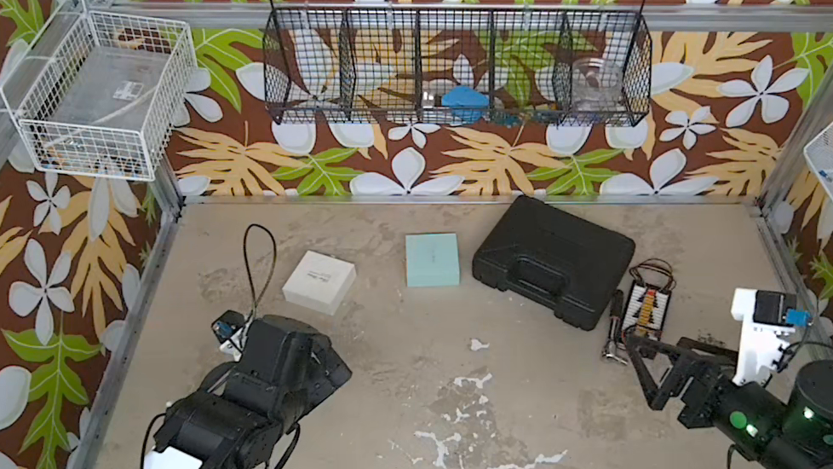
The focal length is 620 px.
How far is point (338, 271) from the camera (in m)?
1.092
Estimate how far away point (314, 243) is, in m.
1.165
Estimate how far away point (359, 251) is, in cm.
115.9
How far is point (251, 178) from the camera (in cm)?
123.8
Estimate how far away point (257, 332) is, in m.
0.581
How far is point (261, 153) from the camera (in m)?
1.191
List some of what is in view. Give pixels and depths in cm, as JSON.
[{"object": "blue object in basket", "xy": [465, 104], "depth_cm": 95.6}, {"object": "black wire basket", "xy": [421, 54], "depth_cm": 99.0}, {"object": "black plastic tool case", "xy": [573, 265], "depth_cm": 106.4}, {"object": "white wire basket", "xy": [103, 95], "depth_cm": 86.7}]
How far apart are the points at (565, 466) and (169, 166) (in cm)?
91.0
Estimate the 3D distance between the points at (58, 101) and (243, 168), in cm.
39.3
